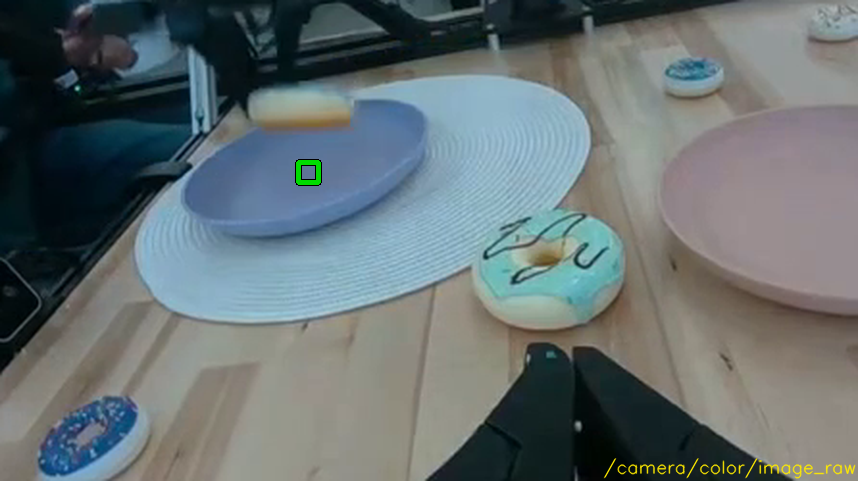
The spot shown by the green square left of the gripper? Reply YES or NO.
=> YES
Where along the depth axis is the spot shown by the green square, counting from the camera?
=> 51.0 cm
